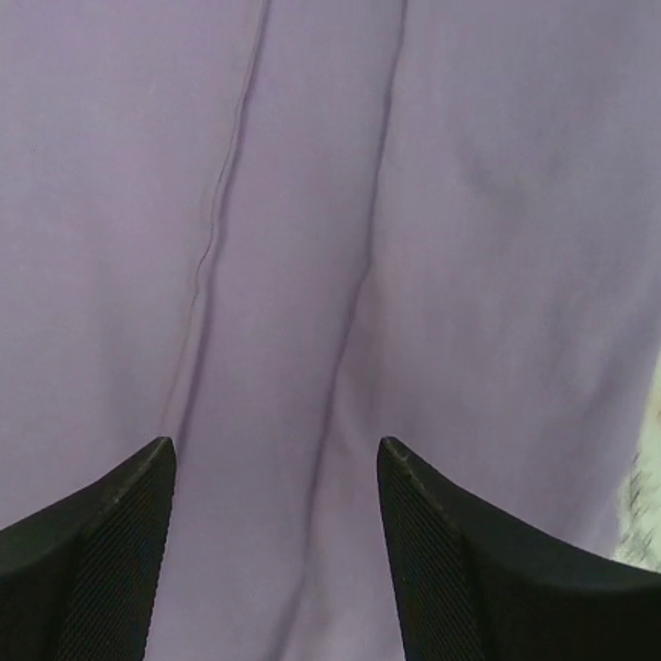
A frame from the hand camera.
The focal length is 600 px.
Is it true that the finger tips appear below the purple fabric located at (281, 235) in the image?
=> yes
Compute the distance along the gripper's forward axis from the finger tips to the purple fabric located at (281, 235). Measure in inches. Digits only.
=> 3.8
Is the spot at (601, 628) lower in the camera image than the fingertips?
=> yes
